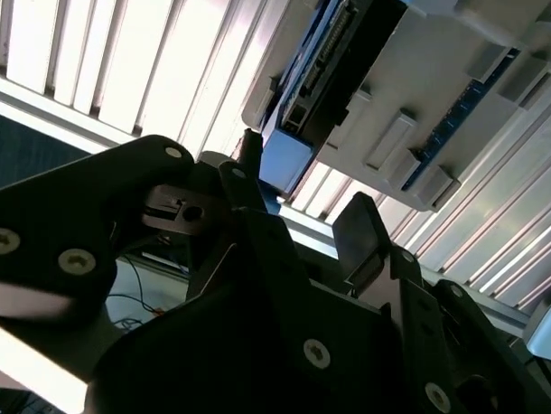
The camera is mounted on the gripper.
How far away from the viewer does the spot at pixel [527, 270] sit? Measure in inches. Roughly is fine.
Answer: Approximately 16 inches.
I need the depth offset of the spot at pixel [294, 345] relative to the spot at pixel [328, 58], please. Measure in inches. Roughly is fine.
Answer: -3 inches, approximately.
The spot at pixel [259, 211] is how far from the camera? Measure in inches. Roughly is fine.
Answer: It's 4 inches away.
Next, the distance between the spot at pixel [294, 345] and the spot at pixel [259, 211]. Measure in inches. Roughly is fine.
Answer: approx 2 inches
